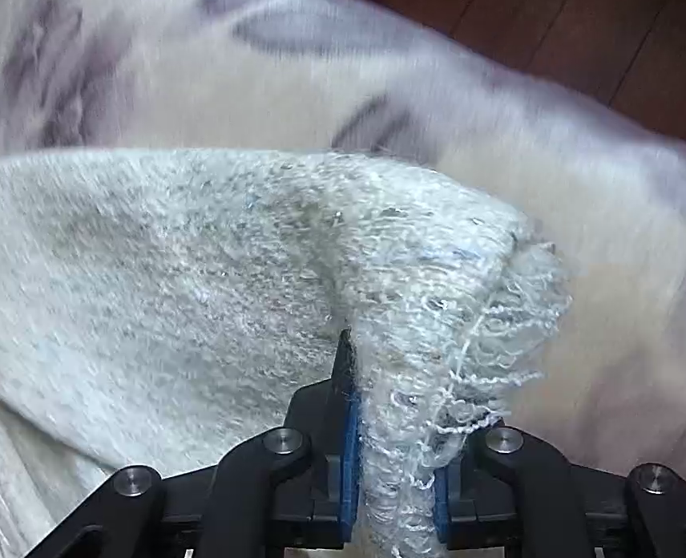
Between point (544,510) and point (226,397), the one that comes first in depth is point (544,510).
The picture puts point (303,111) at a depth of 17.9 cm.
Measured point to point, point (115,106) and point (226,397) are 16.9 cm apart.
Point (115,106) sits 23.1 cm from the camera.
